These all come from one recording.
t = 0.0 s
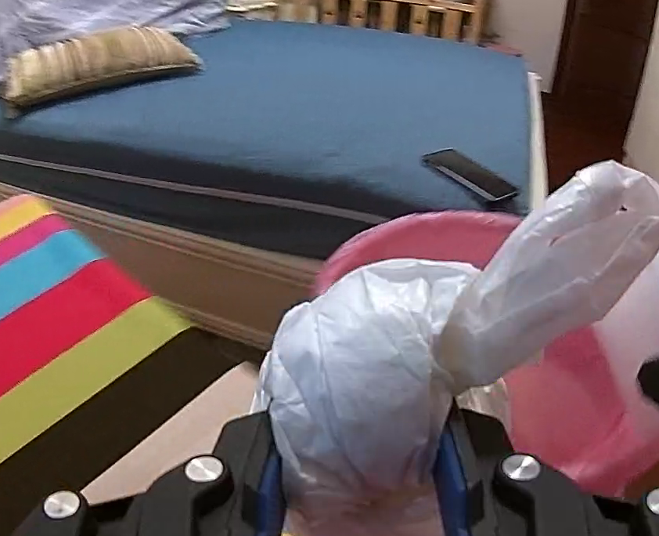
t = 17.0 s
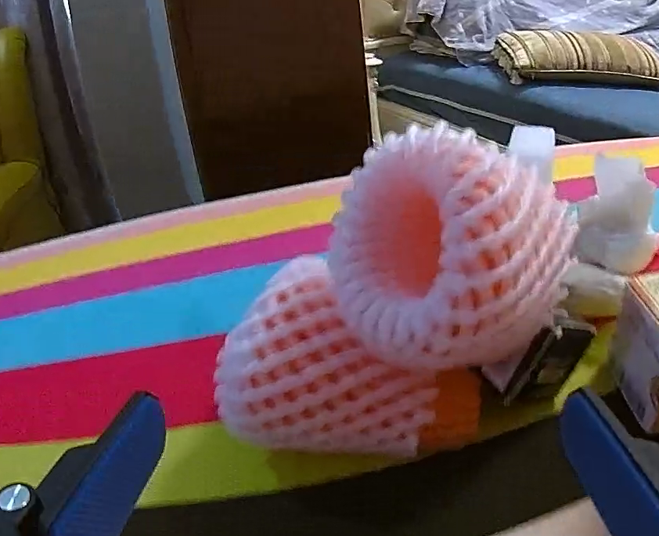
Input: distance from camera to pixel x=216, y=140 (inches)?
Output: 25.9
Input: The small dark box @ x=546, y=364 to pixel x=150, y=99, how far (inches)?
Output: 56.5
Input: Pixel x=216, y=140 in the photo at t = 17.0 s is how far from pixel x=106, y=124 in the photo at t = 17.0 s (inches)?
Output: 35.6
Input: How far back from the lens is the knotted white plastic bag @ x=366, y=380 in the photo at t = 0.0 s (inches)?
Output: 3.5
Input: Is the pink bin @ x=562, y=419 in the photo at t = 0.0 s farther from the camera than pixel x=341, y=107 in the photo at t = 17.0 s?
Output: no
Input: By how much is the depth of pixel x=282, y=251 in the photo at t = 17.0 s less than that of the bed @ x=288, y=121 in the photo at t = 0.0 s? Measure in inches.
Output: 23.0
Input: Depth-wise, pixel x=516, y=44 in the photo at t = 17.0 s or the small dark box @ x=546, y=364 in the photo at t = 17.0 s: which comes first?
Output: small dark box @ x=546, y=364 in the photo at t = 17.0 s
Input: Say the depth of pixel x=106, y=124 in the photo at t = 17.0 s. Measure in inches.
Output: 52.7
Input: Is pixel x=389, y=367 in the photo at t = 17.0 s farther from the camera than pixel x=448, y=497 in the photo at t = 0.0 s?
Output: yes
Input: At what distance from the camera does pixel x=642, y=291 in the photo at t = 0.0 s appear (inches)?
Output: 6.4
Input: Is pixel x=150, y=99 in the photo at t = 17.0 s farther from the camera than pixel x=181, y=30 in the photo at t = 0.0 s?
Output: no
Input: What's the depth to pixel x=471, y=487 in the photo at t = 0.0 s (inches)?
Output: 2.8
